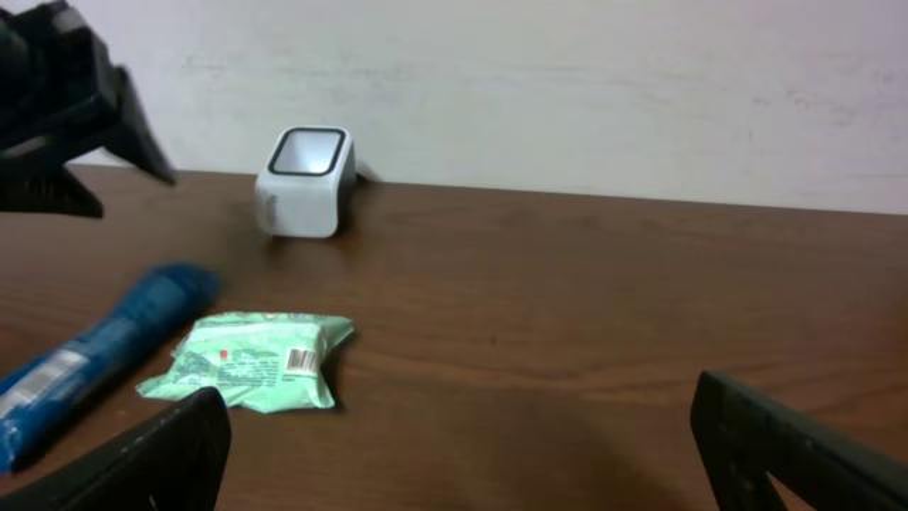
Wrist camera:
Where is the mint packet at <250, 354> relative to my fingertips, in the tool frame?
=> left: 13.2 cm, down: 11.3 cm and forward: 17.3 cm
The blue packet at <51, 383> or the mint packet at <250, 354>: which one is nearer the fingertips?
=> the mint packet
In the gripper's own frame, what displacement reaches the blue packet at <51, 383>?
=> left: 24.3 cm, down: 11.6 cm and forward: 14.6 cm
